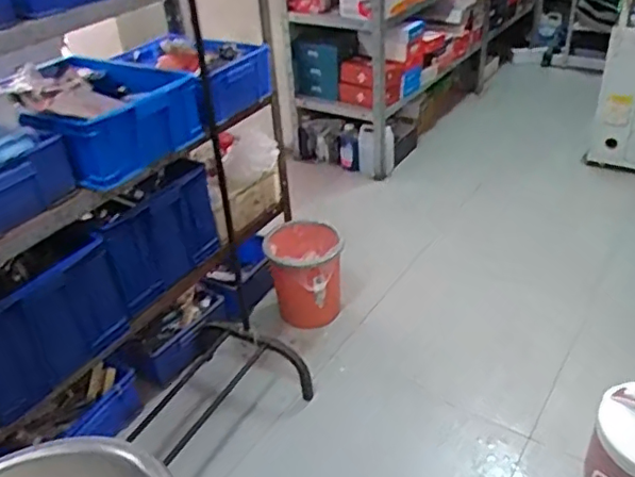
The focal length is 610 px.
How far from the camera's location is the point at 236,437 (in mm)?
1568

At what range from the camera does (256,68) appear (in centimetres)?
169.5

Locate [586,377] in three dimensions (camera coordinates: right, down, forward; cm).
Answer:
(74.2, 38.3, 167.7)

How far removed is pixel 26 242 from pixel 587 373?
1.47 meters

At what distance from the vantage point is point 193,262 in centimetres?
163.6

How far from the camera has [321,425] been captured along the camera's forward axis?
161.1 centimetres

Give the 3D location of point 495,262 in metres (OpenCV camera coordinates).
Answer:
(0.613, 0.083, 2.099)

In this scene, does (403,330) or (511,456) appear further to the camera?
(403,330)

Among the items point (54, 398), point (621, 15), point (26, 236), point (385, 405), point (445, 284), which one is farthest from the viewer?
point (621, 15)

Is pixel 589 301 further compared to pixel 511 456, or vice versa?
pixel 589 301

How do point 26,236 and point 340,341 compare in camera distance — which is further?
point 340,341

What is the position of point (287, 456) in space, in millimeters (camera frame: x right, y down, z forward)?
(-76, 556, 1557)

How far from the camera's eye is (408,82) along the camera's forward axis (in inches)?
104.33

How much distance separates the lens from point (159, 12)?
188.7 centimetres

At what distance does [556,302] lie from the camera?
6.398ft

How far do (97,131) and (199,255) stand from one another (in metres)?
0.48

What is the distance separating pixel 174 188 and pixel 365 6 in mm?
1300

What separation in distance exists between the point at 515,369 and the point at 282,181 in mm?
890

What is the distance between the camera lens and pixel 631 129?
98.98 inches

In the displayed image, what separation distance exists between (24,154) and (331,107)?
5.480ft

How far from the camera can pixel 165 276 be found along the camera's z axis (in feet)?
5.20

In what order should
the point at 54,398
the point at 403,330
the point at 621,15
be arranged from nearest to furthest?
1. the point at 54,398
2. the point at 403,330
3. the point at 621,15

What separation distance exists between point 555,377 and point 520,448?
273 mm
